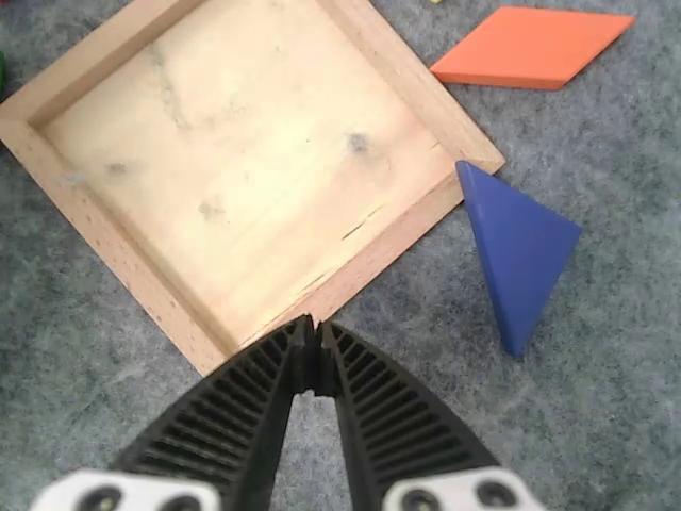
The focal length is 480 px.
[INFO] sensor-to-point at x=229, y=159 distance: 16.9 cm
[INFO] distance camera to the orange parallelogram near x=532, y=46: 17.0 cm
[INFO] the dark blue triangle near x=515, y=250 z distance from camera: 16.1 cm
[INFO] the point at x=466, y=77 depth estimate: 17.0 cm
[INFO] the point at x=653, y=166 distance from lens: 17.5 cm
[INFO] line length the dark blue triangle near x=515, y=250 to the orange parallelogram near x=532, y=46: 7.3 cm
